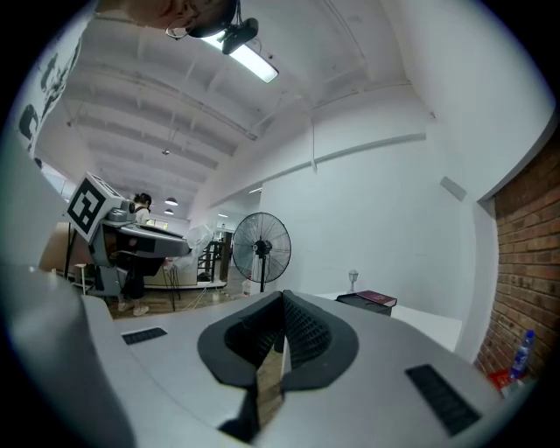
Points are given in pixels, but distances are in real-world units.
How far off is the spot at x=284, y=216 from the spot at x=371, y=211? about 1.16 m
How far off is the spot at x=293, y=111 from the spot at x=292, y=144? about 1.07 m
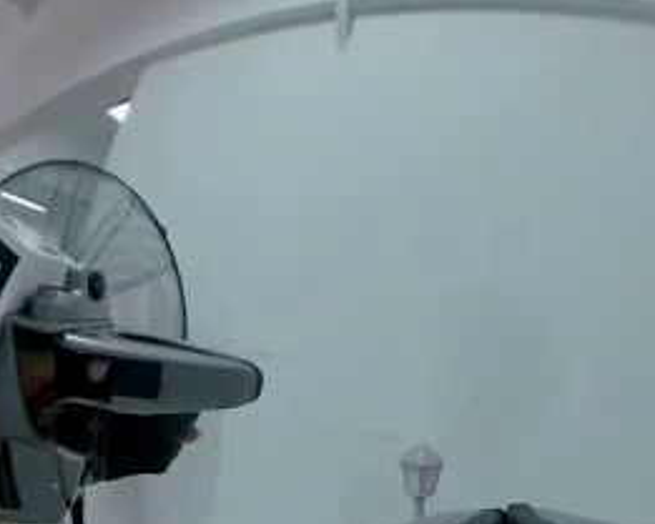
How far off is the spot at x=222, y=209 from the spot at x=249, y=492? about 0.87 m
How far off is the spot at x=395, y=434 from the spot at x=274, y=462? about 0.37 m
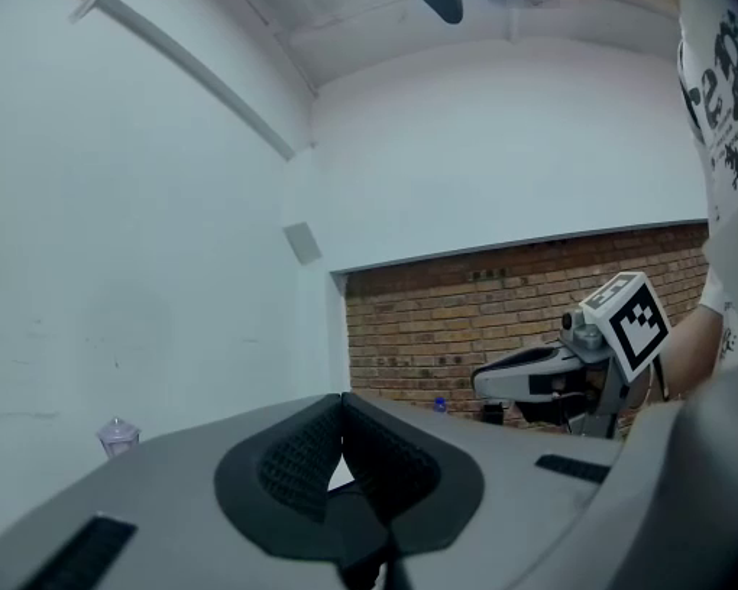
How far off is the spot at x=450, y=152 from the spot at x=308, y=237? about 1.02 m
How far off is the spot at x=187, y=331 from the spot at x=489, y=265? about 1.49 m
